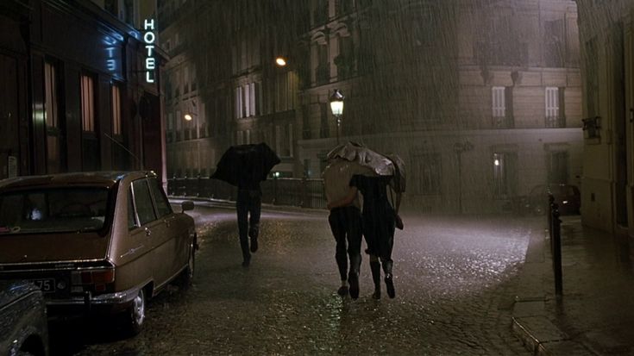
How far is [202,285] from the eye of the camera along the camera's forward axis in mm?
9008

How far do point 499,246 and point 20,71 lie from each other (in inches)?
424

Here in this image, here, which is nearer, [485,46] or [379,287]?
[379,287]

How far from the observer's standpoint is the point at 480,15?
105 feet

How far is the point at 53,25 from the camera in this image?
1514 cm

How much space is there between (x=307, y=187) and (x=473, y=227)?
28.9ft

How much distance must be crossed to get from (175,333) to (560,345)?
3675mm

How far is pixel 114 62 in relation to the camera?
19375mm

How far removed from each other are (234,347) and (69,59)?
12.2 meters

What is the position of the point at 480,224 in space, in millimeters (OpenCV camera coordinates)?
(5180, 1472, 20391)

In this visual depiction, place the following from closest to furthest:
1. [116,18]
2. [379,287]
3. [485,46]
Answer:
1. [379,287]
2. [116,18]
3. [485,46]

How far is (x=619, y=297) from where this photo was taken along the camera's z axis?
738cm

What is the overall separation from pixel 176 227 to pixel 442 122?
2579 centimetres

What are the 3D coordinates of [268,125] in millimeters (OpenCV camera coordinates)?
(-3510, -3823, 46875)

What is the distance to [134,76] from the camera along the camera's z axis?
21.2 m

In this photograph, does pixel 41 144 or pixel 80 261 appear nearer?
pixel 80 261

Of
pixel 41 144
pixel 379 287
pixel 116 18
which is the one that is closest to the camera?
pixel 379 287

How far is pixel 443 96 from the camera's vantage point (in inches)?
1271

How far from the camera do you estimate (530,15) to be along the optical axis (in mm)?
32594

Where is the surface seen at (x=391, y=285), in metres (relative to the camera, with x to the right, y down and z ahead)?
(0.90, 1.31, 7.81)

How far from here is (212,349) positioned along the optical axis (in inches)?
234

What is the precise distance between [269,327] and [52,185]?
8.79 ft

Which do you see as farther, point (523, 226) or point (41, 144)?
point (523, 226)
